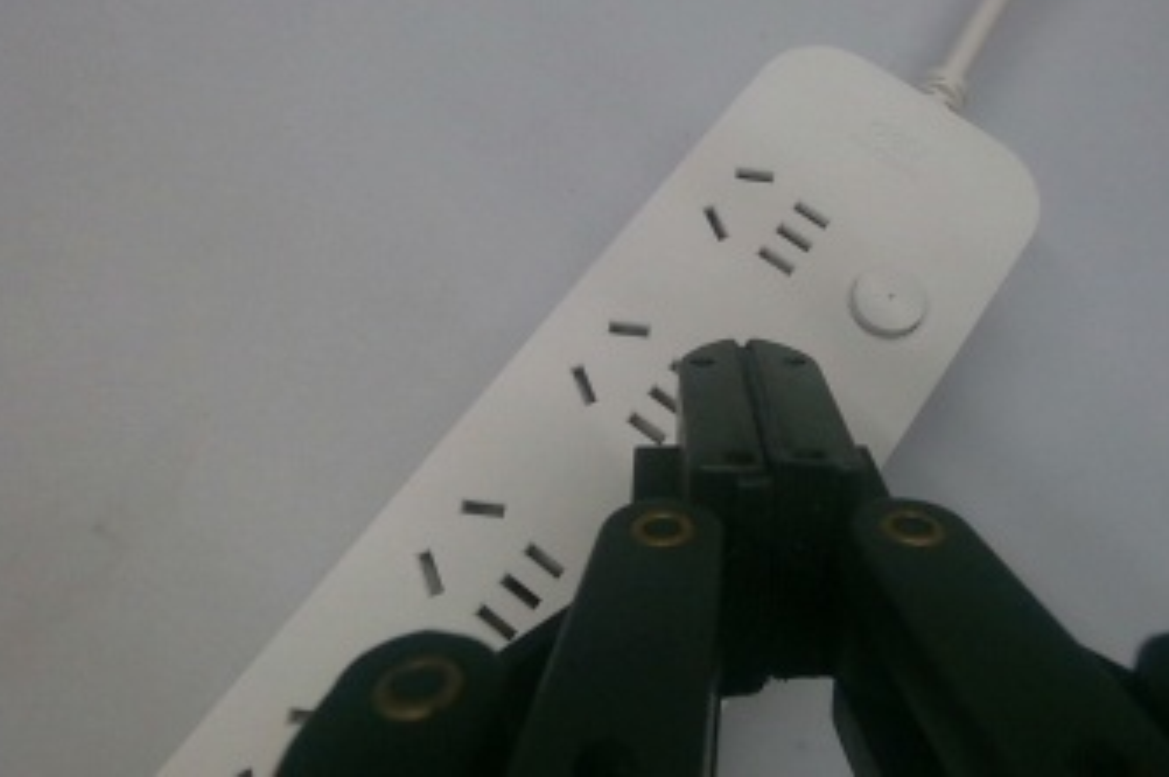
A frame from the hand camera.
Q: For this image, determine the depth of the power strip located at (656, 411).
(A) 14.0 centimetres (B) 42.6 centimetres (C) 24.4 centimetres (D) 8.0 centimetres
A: A
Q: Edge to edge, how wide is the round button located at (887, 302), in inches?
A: 0.5 inches.
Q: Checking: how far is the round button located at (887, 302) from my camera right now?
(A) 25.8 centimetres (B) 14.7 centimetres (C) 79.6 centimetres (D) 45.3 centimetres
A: B
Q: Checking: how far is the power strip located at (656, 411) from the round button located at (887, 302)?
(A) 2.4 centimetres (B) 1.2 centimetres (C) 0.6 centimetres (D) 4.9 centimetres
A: D
